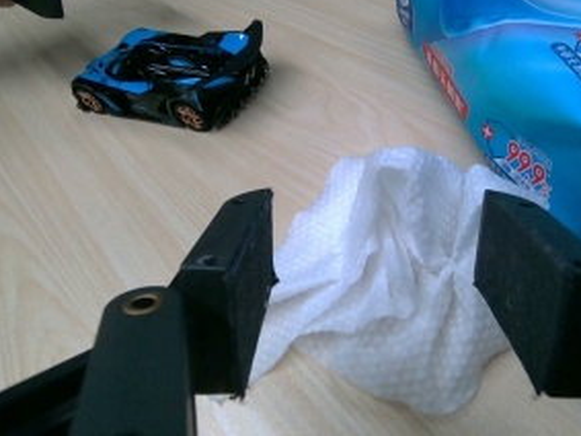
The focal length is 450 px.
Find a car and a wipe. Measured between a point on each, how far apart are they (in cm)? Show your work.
Car: at (177, 81), depth ≈ 25.7 cm
Wipe: at (378, 307), depth ≈ 14.9 cm
Offset in the image plane ≈ 14.6 cm
Depth offset = 25.7 - 14.9 = 10.8 cm
Straight-line distance = √(offset in the image plane² + depth offset²) = √(14.6² + 10.8²) = 18.2 cm
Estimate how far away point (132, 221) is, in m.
0.23
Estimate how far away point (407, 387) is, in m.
0.14
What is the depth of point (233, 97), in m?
0.26
